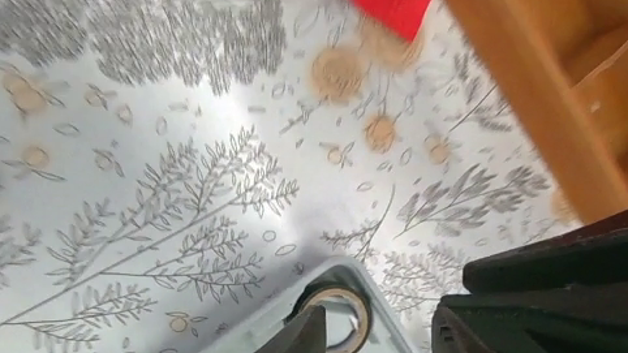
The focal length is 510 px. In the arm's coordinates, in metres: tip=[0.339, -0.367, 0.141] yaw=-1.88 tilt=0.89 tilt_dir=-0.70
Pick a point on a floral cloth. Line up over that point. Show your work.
Floral cloth: at (196, 125)
Where the gripper would land: (274, 272)
Offset right in the image ≈ -0.038 m
Offset up in the image ≈ 0.073 m
Image right, in the arm's axes = (cos(yaw), sin(yaw)) = (cos(-1.88), sin(-1.88)) = (-0.304, -0.953)
Image up, in the arm's axes = (-sin(yaw), cos(yaw)) = (0.953, -0.304)
Move = offset right × image right + offset up × image up = -0.038 × (-0.304, -0.953) + 0.073 × (0.953, -0.304) = (0.081, 0.014) m
New position = tip + move = (0.339, -0.367) + (0.081, 0.014) = (0.420, -0.353) m
Distance to move = √(0.081² + 0.014²) = 0.082 m
Lined up to begin with (within 0.02 m)? 0.082 ≥ 0.02, so no
